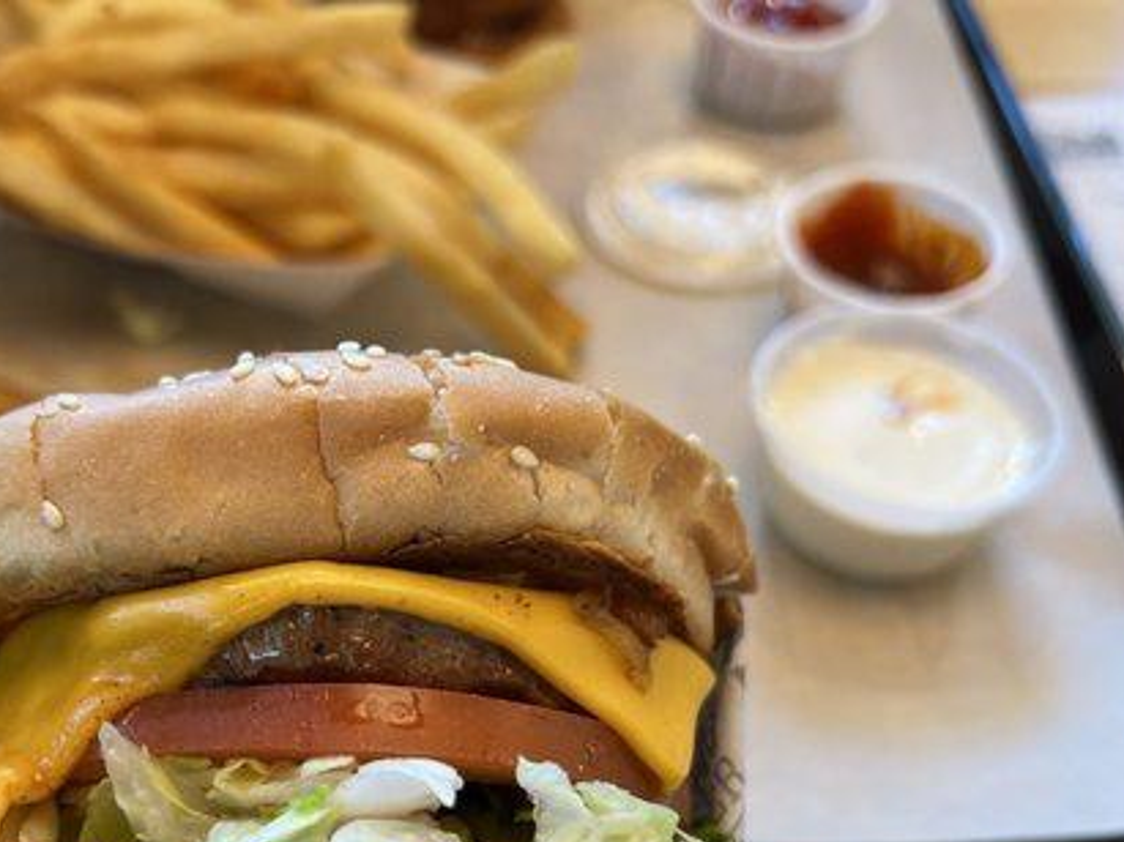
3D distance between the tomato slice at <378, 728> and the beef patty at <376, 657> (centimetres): 1.0
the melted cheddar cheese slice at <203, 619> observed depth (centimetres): 28.1
